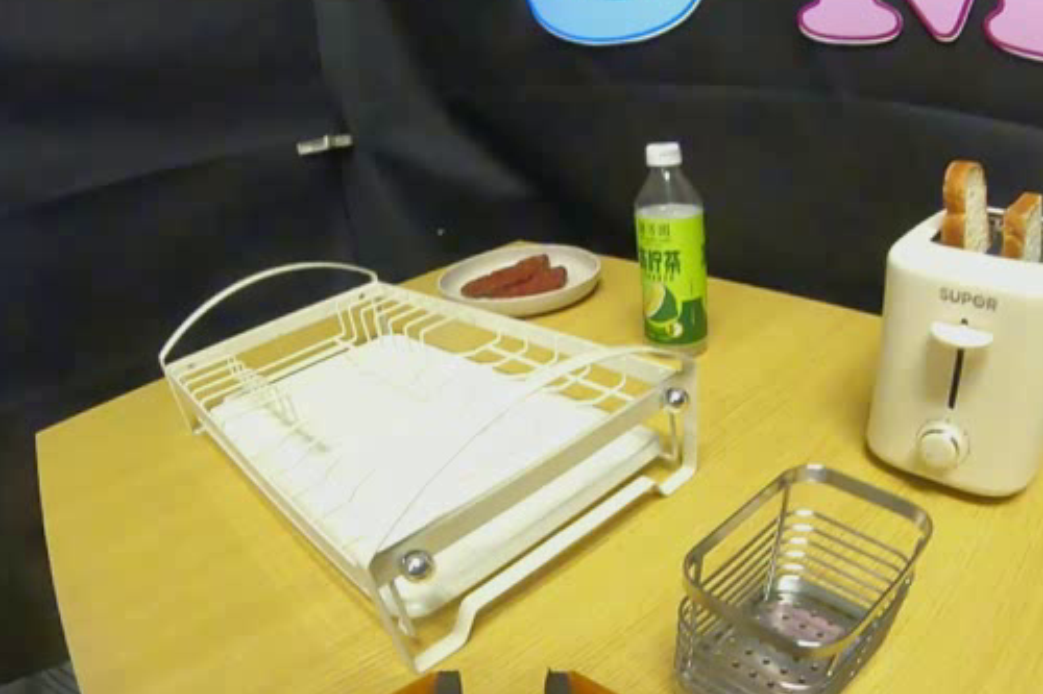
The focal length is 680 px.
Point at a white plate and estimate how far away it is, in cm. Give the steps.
Location: (570, 257)
Edge pixels: (439, 280), (597, 280)
Size in the image = 597 - 439 = 158 px
True size ~ 19.9 cm
Depth = focal length * true size / size in the image = 680 * 19.9 / 158 = 85.6 cm
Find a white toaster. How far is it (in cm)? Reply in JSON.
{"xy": [979, 309], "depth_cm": 30.6}
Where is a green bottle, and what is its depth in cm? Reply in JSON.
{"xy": [664, 211], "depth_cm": 52.7}
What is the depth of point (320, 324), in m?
0.739
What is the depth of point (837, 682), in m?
0.250
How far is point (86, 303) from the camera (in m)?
0.957
